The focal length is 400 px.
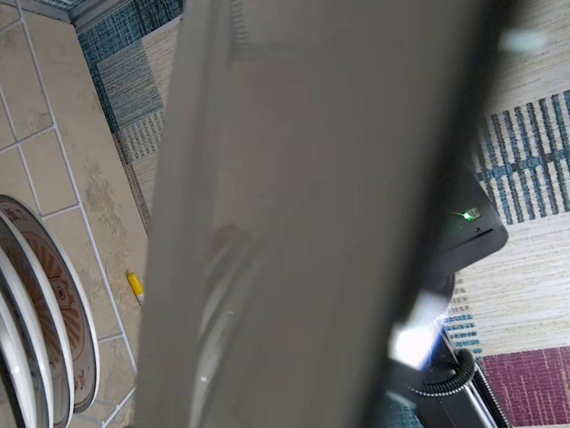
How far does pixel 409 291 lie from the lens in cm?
9.3

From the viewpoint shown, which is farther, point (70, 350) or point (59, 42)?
point (59, 42)

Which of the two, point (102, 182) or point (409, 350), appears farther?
point (102, 182)

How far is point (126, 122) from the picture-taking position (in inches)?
30.17

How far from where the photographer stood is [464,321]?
2.559ft

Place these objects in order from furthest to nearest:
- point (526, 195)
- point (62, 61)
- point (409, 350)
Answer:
point (526, 195) → point (62, 61) → point (409, 350)

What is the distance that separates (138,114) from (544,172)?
66.8cm

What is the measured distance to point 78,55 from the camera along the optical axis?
26.15 inches

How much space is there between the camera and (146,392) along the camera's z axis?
5.8 centimetres

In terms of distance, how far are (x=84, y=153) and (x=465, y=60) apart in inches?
25.12

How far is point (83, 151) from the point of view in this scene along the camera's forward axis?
1.984 feet

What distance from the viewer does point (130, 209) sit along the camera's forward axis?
0.708 m

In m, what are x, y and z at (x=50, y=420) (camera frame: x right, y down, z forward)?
(-0.157, 0.132, 0.237)

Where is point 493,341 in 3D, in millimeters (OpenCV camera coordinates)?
(325, 197, 783)

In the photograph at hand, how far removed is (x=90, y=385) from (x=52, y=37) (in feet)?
1.866

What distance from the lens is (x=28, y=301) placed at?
0.731 ft

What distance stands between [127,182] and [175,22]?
0.292 metres

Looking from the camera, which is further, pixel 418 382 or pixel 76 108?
pixel 76 108

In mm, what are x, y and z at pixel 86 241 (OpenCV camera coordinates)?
(-302, 39, 557)

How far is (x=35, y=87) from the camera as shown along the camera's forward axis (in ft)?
1.723

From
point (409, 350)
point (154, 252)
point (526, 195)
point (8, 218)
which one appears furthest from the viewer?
point (526, 195)

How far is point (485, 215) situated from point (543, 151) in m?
0.452

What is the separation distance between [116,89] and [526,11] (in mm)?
659
